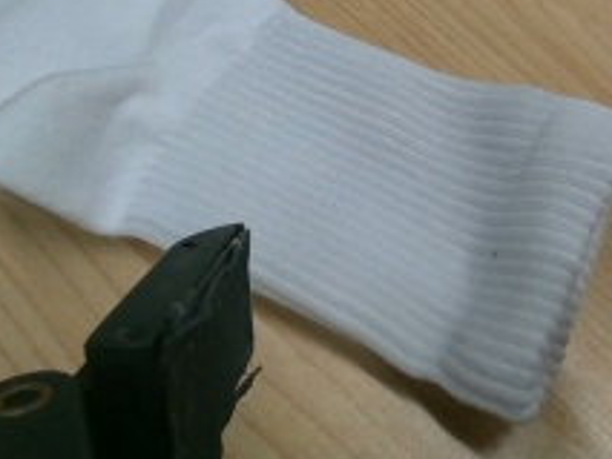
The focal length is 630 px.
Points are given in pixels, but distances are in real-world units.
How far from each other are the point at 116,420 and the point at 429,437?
76 millimetres

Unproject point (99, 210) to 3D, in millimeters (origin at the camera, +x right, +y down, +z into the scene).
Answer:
(-46, -4, 148)

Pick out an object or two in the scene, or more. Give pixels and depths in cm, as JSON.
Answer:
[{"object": "cuff", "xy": [418, 216], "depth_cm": 13.9}]

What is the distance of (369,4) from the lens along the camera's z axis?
183 mm

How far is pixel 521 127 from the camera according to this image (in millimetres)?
134

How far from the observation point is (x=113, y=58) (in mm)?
169

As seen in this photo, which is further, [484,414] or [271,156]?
[271,156]

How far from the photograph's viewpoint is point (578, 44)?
16.8 centimetres

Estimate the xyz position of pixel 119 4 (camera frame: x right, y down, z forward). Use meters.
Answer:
(-0.050, -0.061, 0.178)

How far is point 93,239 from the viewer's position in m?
0.158

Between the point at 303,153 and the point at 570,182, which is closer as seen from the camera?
the point at 570,182

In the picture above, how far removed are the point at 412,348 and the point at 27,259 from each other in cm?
9.4

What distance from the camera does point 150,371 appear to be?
6.8 centimetres

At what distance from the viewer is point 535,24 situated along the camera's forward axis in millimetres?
173

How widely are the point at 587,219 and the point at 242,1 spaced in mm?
109

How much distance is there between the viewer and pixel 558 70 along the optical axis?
16.4 cm

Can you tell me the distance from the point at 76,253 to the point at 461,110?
0.098m
